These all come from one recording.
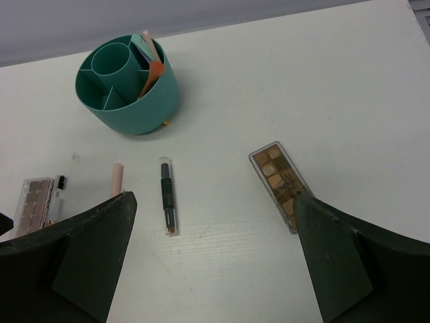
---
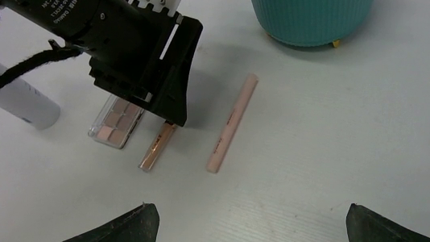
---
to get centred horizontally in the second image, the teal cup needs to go left.
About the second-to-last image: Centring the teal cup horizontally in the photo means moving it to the right.
